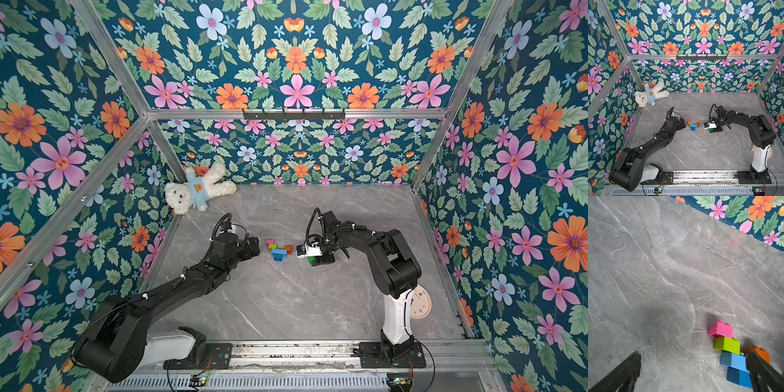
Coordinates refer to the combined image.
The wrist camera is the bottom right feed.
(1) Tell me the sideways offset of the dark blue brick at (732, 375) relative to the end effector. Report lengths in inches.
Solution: 2.4 in to the right or so.
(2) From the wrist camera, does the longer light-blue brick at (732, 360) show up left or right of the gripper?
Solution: That's right.
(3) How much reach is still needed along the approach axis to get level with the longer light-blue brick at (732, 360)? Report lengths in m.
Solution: 0.048 m.
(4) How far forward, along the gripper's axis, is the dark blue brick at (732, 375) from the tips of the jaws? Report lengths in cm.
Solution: 4.1 cm more.
